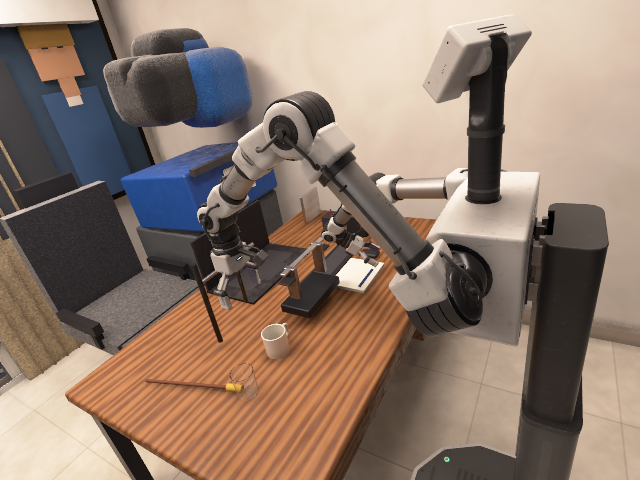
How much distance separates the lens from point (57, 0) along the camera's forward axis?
2417mm

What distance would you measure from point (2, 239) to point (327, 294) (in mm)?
2204

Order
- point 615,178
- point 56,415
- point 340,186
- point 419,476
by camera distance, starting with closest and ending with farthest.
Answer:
1. point 340,186
2. point 419,476
3. point 615,178
4. point 56,415

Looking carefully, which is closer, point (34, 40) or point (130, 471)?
point (130, 471)

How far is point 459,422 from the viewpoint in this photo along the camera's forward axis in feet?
6.13

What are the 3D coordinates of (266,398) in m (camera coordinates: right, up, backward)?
(-0.174, -0.516, -1.238)

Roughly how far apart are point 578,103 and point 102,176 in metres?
3.07

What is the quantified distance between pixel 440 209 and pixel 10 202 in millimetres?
2706

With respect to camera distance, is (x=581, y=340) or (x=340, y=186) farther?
(x=581, y=340)

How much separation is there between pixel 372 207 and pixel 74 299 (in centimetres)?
229.6

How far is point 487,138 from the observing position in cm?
69.3

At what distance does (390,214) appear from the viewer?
0.60 meters

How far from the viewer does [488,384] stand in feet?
6.68

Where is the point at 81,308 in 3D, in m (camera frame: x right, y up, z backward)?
(-1.439, -0.413, -2.296)

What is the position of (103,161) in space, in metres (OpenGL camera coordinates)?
(-1.640, 0.595, -2.884)

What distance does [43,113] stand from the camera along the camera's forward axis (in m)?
2.53

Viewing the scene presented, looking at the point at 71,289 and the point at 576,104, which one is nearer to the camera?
the point at 576,104

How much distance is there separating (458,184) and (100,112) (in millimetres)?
2814

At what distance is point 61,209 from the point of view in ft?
7.03

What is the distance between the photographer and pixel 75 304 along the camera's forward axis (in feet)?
7.43

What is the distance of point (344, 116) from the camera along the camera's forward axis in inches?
93.37

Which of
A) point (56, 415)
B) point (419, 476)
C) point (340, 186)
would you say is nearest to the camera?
point (340, 186)

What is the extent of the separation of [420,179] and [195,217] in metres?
1.47
